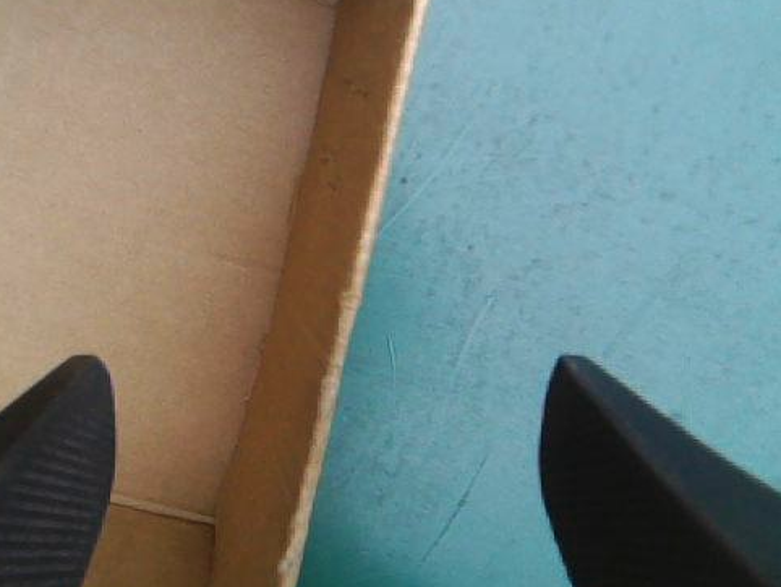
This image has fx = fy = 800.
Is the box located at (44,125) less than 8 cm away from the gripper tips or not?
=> no
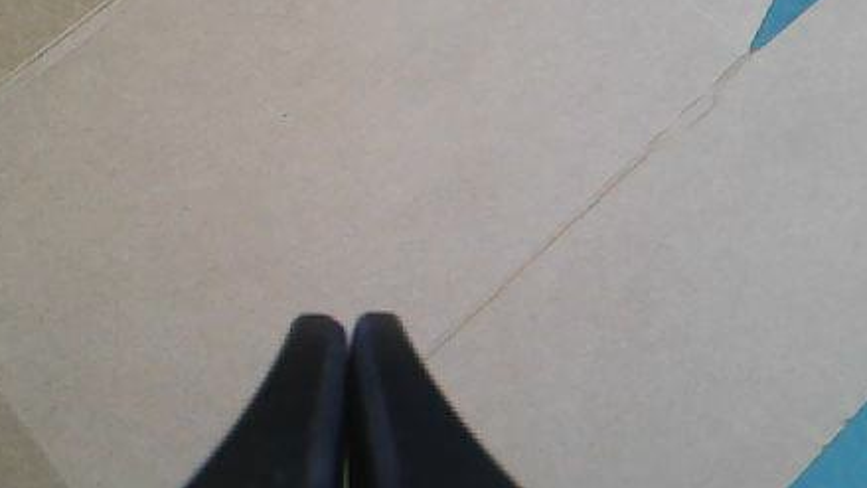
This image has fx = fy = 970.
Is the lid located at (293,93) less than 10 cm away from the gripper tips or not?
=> no
